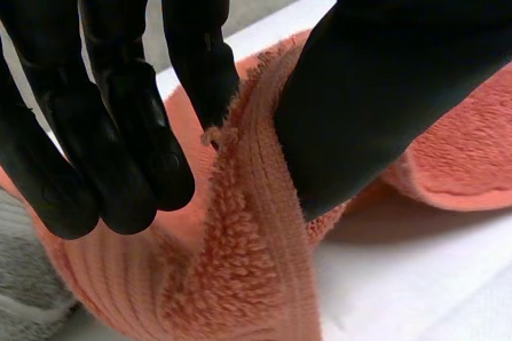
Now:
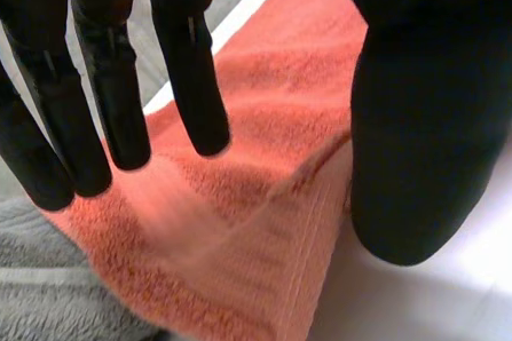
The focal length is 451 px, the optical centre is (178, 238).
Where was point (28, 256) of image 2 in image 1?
out of view
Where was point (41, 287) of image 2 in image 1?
out of view
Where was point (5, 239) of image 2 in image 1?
out of view
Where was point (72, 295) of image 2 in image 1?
out of view
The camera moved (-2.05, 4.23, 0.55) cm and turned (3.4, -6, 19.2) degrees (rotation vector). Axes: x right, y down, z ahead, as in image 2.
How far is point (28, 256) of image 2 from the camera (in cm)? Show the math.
Match in image 1: out of view, so can't triangulate
Depth by eye ≈ 20.7 cm
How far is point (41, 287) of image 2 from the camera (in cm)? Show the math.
Match in image 1: out of view, so can't triangulate
Depth by eye ≈ 19.3 cm
